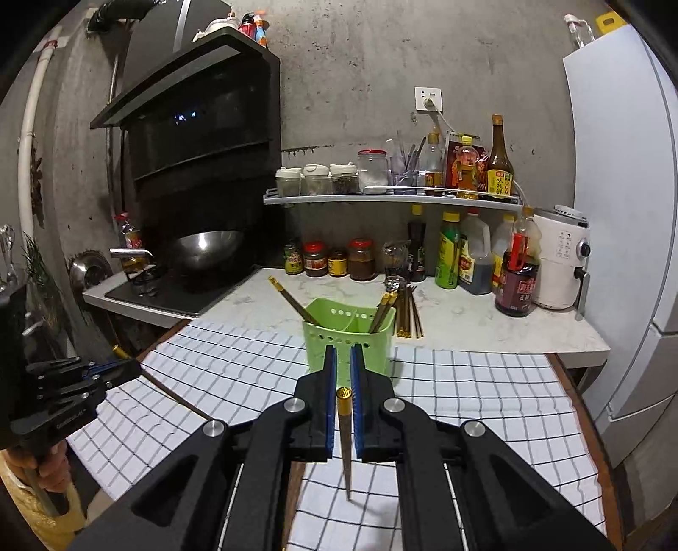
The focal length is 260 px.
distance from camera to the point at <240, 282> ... 89.0 cm
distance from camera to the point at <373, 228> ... 87.1 cm
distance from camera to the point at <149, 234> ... 109.6 cm
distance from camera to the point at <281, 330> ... 61.2 cm
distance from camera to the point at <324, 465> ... 29.4 cm
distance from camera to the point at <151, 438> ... 29.2 cm
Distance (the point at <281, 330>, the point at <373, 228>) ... 47.4 cm
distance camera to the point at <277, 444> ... 6.0 cm
